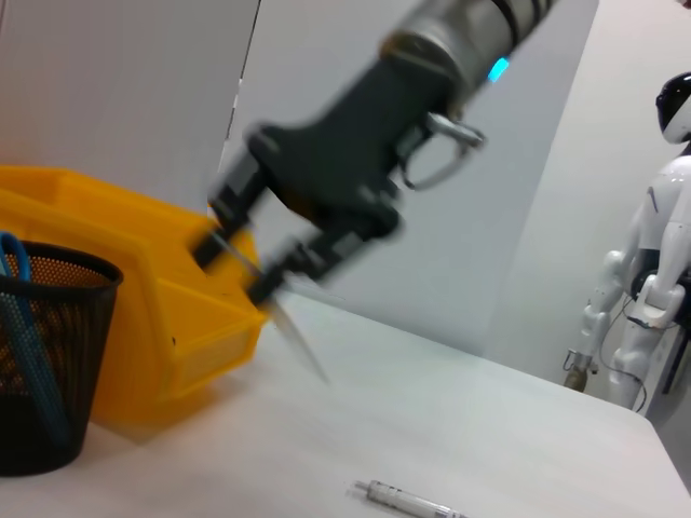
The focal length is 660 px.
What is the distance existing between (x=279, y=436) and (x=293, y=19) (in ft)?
1.830

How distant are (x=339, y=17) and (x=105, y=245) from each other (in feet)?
1.734

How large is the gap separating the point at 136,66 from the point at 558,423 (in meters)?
0.537

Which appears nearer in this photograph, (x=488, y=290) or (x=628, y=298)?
(x=488, y=290)

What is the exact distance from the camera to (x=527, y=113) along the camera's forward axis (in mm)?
783

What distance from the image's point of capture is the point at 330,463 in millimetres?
438

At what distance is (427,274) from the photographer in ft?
2.736

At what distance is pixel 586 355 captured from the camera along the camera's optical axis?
86.73 inches

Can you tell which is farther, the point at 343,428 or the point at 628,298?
the point at 628,298

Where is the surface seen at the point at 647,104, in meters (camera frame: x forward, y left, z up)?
(2.193, -1.020, 0.521)

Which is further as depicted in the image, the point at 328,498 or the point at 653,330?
the point at 653,330

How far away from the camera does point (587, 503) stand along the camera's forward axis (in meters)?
0.490

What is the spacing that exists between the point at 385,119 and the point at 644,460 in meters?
0.455

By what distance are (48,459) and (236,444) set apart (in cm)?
12.2

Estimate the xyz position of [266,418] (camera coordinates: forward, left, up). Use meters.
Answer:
(0.480, 0.052, -0.114)

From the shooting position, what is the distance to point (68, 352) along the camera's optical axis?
335mm

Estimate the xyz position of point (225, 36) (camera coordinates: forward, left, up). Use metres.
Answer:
(0.776, 0.132, 0.265)

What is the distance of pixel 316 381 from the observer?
579 millimetres

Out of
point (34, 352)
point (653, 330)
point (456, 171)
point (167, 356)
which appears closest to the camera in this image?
point (34, 352)

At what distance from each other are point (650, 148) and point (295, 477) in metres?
2.144

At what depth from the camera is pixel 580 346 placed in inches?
87.29

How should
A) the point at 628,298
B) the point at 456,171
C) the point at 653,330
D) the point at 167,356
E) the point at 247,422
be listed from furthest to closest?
the point at 628,298
the point at 653,330
the point at 456,171
the point at 247,422
the point at 167,356

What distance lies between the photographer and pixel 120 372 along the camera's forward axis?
0.401m
